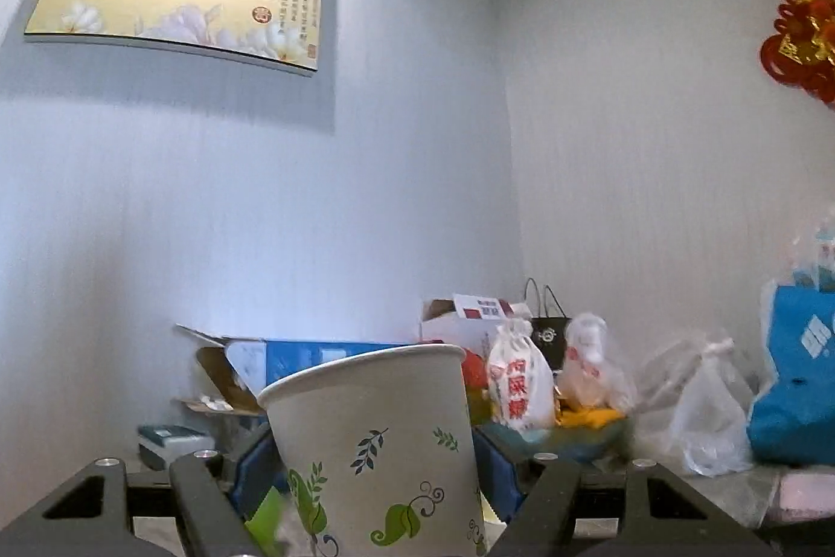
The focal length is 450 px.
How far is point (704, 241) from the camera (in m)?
0.801
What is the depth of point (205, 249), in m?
0.797
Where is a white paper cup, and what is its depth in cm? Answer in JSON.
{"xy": [372, 435], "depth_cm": 11.1}
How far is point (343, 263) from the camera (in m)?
0.955
